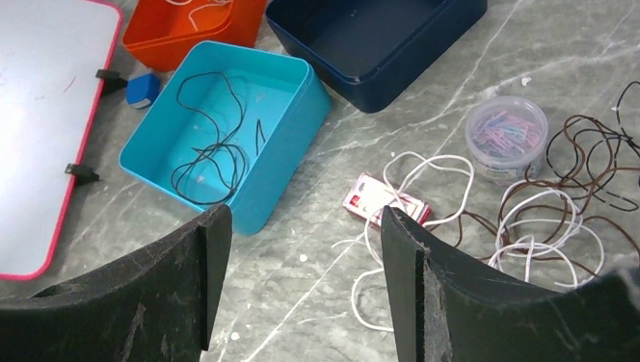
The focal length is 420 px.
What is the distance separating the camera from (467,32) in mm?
434

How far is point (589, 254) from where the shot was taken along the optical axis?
310mm

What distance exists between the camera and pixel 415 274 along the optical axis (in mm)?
94

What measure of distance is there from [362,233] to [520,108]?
169 millimetres

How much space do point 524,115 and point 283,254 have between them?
24.5 cm

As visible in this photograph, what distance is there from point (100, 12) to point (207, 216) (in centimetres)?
63.5

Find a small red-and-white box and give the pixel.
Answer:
[382, 202]

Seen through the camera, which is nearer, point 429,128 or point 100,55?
point 429,128

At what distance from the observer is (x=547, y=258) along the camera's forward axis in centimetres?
31.9

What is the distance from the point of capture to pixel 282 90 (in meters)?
0.495

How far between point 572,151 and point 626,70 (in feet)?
0.298

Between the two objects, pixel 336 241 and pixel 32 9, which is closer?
pixel 336 241

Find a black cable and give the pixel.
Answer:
(208, 160)

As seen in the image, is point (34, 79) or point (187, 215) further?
point (34, 79)

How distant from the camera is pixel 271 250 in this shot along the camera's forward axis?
16.30 inches

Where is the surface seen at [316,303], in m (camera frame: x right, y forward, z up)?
(-0.003, 0.374, -0.108)

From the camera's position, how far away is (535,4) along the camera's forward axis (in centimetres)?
41.6

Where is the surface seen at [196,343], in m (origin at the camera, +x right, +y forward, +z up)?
(-0.032, 0.110, -0.042)

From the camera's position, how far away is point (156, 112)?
0.488 metres

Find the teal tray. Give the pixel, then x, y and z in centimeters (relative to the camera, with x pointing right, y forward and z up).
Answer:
(291, 126), at (-2.8, 41.3, 5.4)
